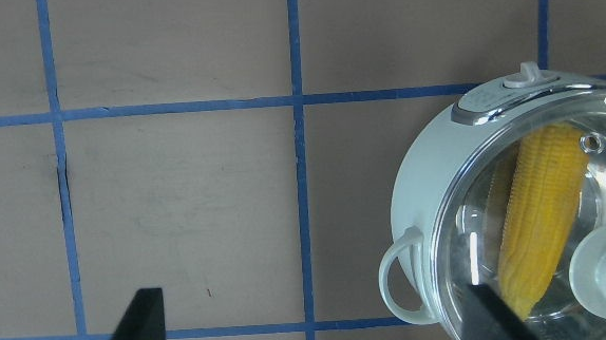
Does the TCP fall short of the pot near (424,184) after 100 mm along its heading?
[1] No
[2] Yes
2
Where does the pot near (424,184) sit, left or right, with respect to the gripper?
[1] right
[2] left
1
